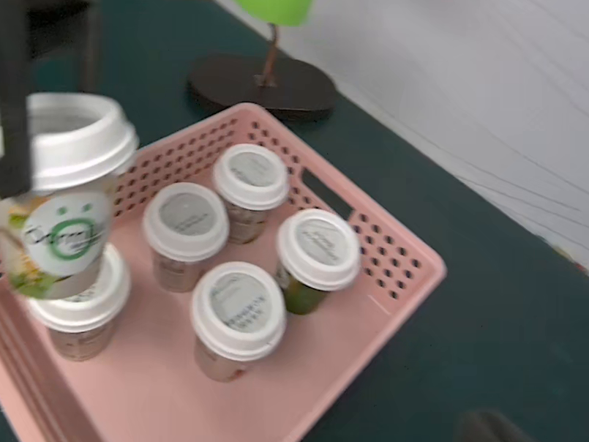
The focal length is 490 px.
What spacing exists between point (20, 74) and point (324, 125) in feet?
1.832

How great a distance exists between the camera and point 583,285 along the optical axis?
65.5 centimetres

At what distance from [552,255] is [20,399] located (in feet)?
2.011

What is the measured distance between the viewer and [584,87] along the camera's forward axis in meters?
0.590

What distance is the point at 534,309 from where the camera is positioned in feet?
1.974

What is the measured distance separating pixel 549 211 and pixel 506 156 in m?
0.078

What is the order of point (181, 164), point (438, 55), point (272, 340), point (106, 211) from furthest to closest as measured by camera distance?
point (438, 55) > point (181, 164) > point (272, 340) > point (106, 211)

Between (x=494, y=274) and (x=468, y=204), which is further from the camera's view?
(x=468, y=204)

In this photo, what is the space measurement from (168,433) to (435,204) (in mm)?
430

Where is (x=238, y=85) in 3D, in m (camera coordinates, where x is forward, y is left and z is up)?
(0.665, 0.080, 0.176)

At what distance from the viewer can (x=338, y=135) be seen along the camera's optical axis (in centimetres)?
70.3

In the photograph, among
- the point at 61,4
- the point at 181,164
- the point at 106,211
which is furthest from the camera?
the point at 181,164

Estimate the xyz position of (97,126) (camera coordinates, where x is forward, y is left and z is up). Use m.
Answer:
(0.208, 0.089, 0.040)

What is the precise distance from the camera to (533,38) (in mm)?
598

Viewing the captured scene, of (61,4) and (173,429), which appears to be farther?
(173,429)

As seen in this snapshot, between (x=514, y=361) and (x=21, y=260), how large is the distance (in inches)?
18.80

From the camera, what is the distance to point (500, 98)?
2.119ft

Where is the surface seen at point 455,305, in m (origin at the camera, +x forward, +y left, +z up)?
(0.567, -0.161, -0.078)

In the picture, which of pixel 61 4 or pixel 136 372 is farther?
pixel 136 372

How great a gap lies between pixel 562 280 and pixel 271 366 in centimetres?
38.9

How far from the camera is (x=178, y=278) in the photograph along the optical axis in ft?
1.438

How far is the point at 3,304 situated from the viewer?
388 millimetres

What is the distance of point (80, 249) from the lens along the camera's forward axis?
0.233 m
